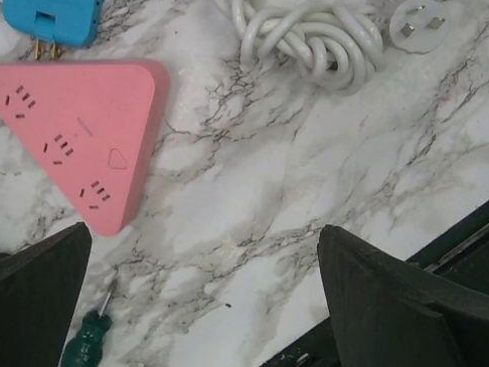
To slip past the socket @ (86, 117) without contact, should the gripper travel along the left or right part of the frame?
Right

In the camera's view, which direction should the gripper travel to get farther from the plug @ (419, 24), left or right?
Left

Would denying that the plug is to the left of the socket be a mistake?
No

